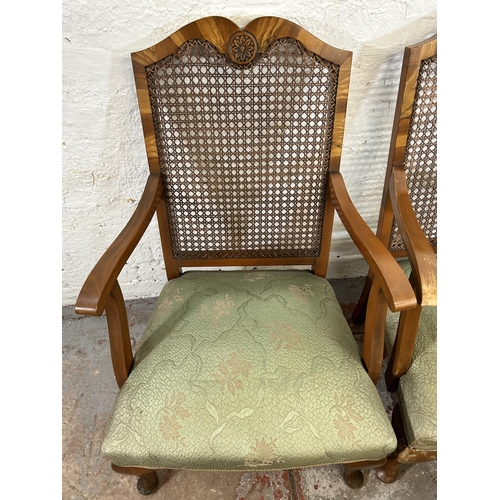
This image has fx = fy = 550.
Prompt: Which of the two, the point at (x=353, y=416) or the point at (x=108, y=400), is further from the camera?
Response: point at (x=108, y=400)

Prompt: How far back from the lens is the carved floral medallion? Report lengths in inches. Leave out the unit.
Response: 42.6

Prompt: how far away is the seat cushion located at (x=247, y=379) from the camera in this shot
Report lengths in inches. Leave out the unit.
Response: 41.8

